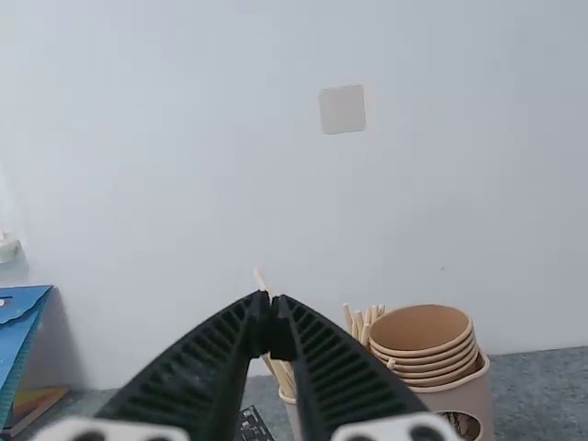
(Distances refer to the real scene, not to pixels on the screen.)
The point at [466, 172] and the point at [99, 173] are 49.1 centimeters apart.
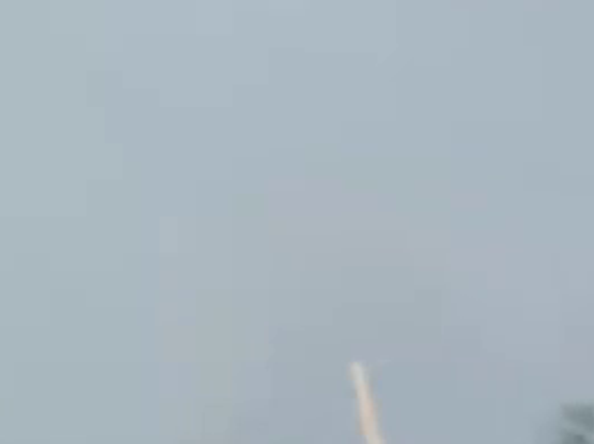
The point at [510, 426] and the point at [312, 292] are 15.8 centimeters apart.
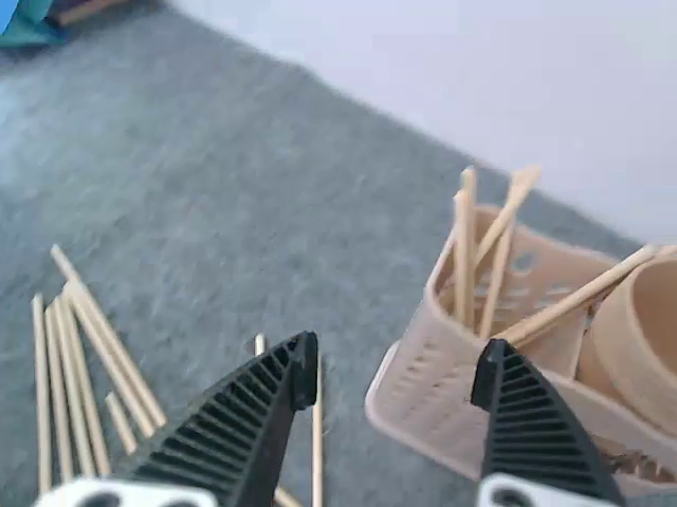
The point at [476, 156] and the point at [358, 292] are 21.7 centimeters apart.
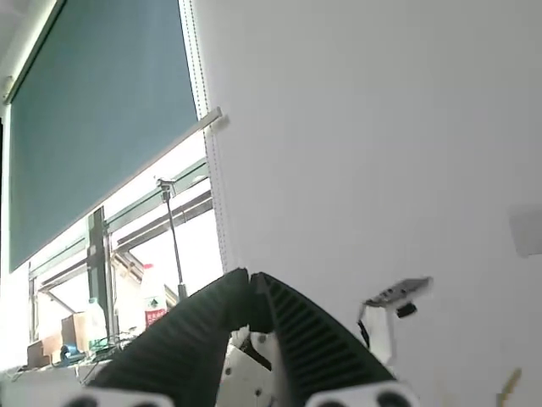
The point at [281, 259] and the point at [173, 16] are 83.3 centimeters apart.
